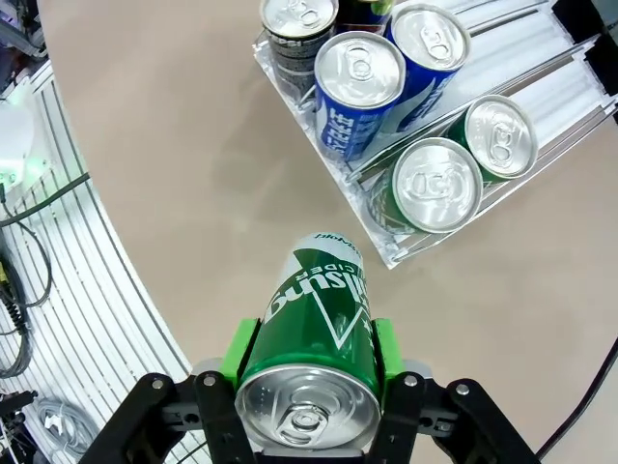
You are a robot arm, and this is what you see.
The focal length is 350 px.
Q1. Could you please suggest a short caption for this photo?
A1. Gripper holding a green can near a rack

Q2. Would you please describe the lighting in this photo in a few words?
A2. Bright and fairly even

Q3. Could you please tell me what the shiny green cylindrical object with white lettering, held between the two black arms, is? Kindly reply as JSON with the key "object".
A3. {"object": "drink can"}

Q4. How far is point (31, 394) from me, looking through this camera? Round it. Use a full sentence.
A4. The camera is separated from point (31, 394) by 41 centimetres.

Q5. What's the distance between the green can at (319, 291) and point (265, 287)? Round it. Use a full sentence.
A5. The direct distance between the green can at (319, 291) and point (265, 287) works out to 20 centimetres.

